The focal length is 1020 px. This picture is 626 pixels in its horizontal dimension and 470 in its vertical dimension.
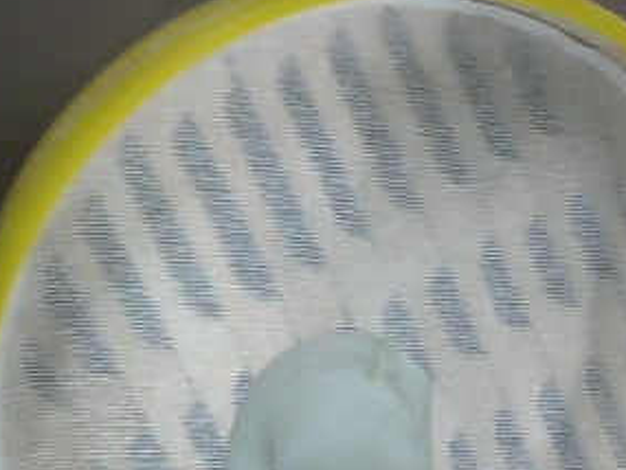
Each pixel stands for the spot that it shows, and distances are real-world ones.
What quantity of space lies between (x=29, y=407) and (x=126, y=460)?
0.031m

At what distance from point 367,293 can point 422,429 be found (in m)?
0.112

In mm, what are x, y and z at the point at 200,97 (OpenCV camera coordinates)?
(-29, -36, 264)

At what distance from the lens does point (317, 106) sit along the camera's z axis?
27.3 centimetres

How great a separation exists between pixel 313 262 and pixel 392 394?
0.112 metres

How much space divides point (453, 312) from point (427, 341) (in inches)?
0.44

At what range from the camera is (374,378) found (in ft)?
0.576

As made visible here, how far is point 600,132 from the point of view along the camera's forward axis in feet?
0.958

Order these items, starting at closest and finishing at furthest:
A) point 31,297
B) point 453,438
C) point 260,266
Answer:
point 31,297 < point 260,266 < point 453,438

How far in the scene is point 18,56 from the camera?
0.280 m

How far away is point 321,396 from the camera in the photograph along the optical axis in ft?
0.565

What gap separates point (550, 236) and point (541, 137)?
0.029 metres

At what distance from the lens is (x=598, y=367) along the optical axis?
31.0 centimetres

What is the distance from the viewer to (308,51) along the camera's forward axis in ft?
0.879

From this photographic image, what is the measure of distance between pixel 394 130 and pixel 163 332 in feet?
0.274

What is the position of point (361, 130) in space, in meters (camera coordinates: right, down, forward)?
(0.013, -0.029, 0.278)

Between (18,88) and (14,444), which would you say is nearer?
(14,444)

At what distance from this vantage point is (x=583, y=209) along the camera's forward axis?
297 mm

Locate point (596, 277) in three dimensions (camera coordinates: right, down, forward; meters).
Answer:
(0.082, 0.012, 0.303)

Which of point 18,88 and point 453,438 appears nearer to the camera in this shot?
point 18,88

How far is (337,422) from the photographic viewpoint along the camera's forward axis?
0.166 metres

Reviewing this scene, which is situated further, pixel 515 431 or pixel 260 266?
pixel 515 431

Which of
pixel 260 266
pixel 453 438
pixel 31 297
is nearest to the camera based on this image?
pixel 31 297
